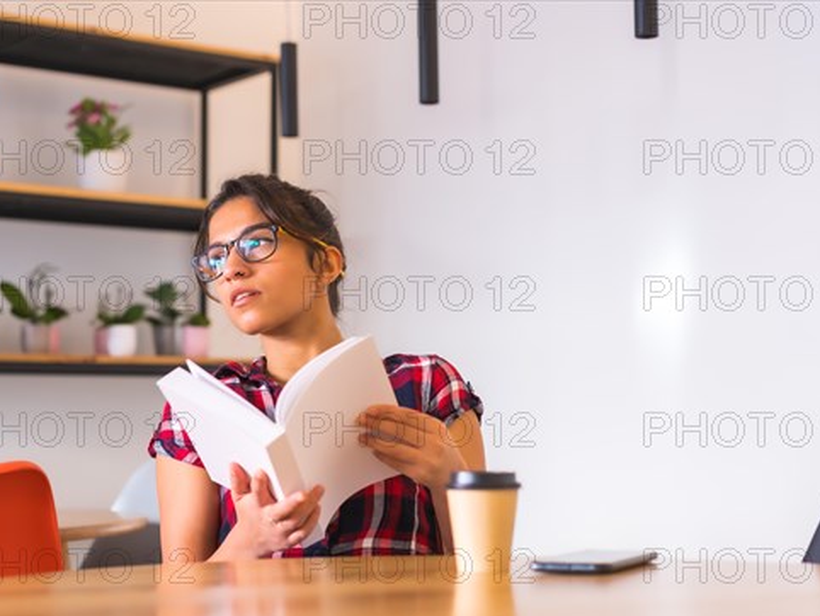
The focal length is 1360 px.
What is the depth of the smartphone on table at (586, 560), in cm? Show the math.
Opposite edges: (532, 562), (652, 562)
Physical span ≈ 12.7 cm
Span in pixels = 652 − 532 = 120 px
Distance from the camera = focal length × physical span ÷ span in pixels = 1360 × 12.7 ÷ 120 = 143.9 cm
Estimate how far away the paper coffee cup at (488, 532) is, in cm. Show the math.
Opposite edges: (487, 470), (479, 577)
Physical span ≈ 11.2 cm
Span in pixels = √((487 − 479)² + (577 − 470)²) = 107 px
Distance from the camera = focal length × physical span ÷ span in pixels = 1360 × 11.2 ÷ 107 = 142.4 cm
